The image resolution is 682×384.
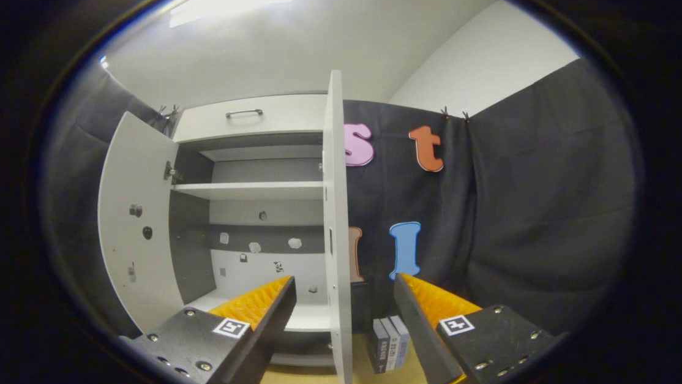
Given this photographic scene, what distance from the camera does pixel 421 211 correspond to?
83.9 cm

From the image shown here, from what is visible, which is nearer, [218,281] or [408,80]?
[218,281]

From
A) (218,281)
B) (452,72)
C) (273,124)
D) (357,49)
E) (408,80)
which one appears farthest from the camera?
(408,80)

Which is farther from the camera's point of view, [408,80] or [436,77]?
[408,80]

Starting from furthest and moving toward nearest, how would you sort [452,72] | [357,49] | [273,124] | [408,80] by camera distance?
[408,80]
[357,49]
[452,72]
[273,124]

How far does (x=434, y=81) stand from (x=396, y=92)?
2.559 ft

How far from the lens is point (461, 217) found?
806 millimetres

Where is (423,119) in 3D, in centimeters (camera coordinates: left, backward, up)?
(-46.3, -96.3, 46.7)

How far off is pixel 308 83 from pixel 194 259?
203.9cm

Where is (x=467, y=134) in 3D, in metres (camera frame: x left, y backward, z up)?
(-0.734, -0.928, 0.386)

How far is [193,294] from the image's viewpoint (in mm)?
462

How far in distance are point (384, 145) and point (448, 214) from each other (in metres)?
0.481

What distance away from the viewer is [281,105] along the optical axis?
52.8cm

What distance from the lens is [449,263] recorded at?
30.41 inches

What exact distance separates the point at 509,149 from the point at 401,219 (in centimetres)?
67.3

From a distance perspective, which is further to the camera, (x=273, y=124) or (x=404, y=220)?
(x=404, y=220)

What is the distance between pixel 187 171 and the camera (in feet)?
1.722

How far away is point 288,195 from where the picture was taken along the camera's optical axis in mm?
630

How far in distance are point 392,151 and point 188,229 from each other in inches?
36.60

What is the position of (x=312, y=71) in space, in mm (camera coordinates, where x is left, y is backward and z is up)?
(290, -1618, 1372)

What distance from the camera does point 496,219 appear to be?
695 mm

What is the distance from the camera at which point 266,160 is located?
762mm

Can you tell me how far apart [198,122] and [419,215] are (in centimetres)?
97.3
